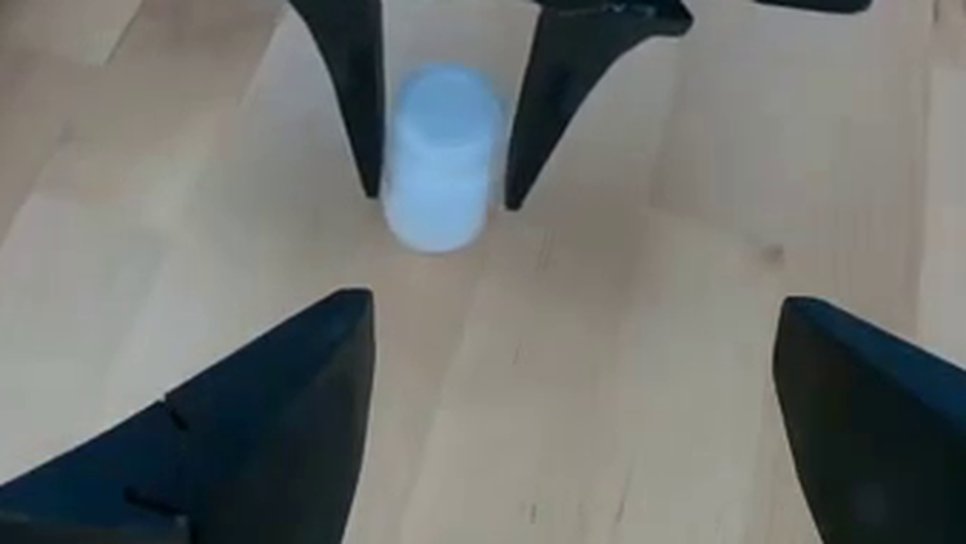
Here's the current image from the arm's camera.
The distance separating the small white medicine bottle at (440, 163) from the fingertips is 14 cm.
